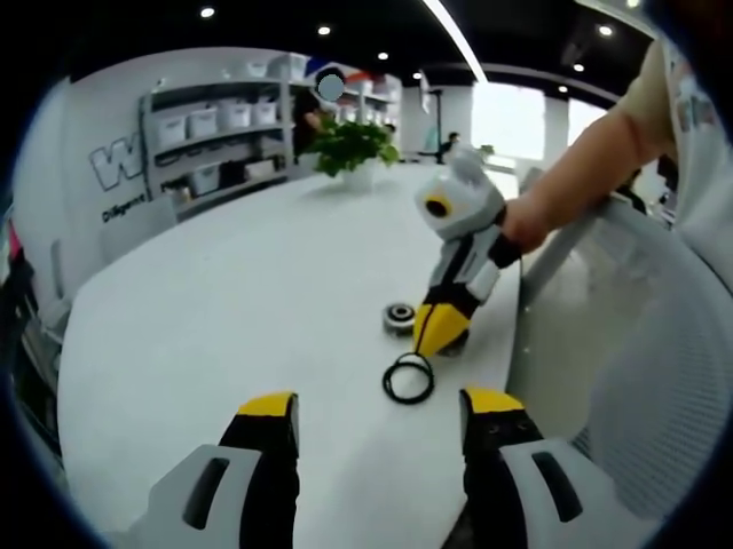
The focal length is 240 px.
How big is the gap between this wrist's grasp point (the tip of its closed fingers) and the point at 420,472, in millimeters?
92

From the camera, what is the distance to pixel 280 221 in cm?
63.5

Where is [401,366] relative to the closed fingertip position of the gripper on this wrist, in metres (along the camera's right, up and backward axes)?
(0.022, -0.024, -0.110)

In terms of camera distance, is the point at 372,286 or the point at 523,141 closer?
the point at 372,286

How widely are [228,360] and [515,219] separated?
0.350m

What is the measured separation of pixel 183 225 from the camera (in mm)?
775

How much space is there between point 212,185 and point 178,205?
15.77 inches

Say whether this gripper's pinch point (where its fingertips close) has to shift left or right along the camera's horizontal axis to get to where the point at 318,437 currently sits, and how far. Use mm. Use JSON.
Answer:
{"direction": "left", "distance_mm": 49}

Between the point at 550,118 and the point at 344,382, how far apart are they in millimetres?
5683

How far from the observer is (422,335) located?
202 mm

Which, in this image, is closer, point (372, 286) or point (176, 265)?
point (372, 286)

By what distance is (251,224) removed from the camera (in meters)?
0.639

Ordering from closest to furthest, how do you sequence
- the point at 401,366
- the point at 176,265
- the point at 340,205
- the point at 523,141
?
the point at 401,366, the point at 176,265, the point at 340,205, the point at 523,141

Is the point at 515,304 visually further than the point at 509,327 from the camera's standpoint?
Yes

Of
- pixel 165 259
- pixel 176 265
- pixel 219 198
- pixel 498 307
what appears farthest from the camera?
pixel 219 198

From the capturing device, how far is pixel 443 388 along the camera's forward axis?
203 millimetres

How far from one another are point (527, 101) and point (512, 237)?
216.51 inches

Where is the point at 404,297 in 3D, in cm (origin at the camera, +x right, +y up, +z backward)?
(4.0, -2.2, -32.2)

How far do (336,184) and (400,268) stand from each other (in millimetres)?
825

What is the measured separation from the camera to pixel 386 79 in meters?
3.266

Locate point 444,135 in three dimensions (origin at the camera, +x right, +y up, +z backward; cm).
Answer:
(150.4, 313.6, -440.0)

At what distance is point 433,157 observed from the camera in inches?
78.11

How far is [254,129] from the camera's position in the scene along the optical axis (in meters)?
1.747

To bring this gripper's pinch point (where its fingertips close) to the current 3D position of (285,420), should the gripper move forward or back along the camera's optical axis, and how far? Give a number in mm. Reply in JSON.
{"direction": "back", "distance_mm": 35}

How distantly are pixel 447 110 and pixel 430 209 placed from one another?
218.16 inches

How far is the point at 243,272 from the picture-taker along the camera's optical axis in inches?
15.65

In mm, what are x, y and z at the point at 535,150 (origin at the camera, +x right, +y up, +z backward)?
(3240, 2651, -3600)
